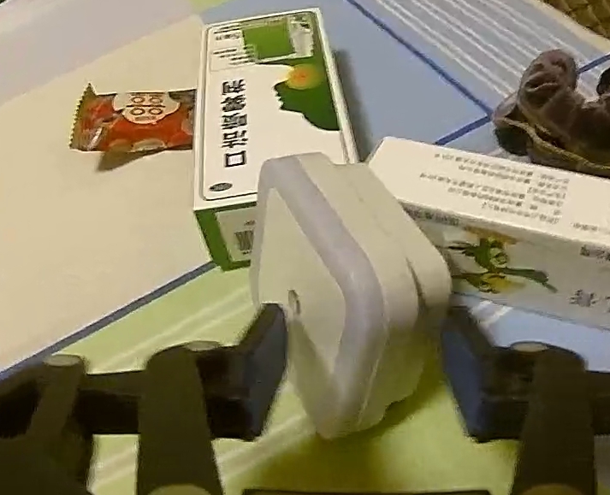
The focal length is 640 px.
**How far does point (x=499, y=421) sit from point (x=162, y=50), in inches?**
Around 11.3 inches.

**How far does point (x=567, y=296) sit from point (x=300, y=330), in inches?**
Around 3.3 inches.

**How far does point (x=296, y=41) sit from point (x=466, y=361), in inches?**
Around 7.2 inches.

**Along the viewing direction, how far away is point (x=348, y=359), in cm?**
It's 14.1 centimeters away.

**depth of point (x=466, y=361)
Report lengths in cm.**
It's 11.2 centimeters away.

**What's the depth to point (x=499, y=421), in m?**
That's 0.100 meters.

